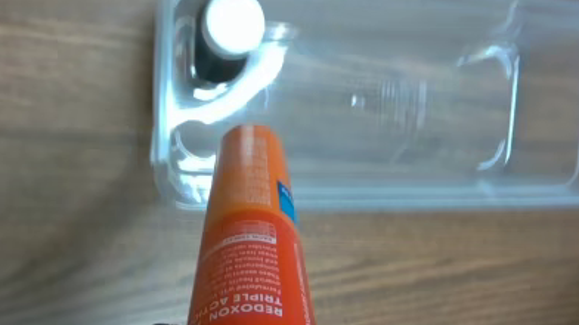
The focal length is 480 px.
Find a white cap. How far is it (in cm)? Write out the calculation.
Pixel: (235, 22)
Edge pixels: (203, 22), (265, 22)
Apparent span = 265 - 203 = 62 px
Real span ≈ 3.0 cm
Distance = focal length · real span / apparent span = 480 · 3.0 / 62 = 23.2 cm
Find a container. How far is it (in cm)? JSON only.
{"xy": [445, 90], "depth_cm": 39.6}
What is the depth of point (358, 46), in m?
0.373
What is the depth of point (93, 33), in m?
0.326
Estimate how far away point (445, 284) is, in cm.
41.9
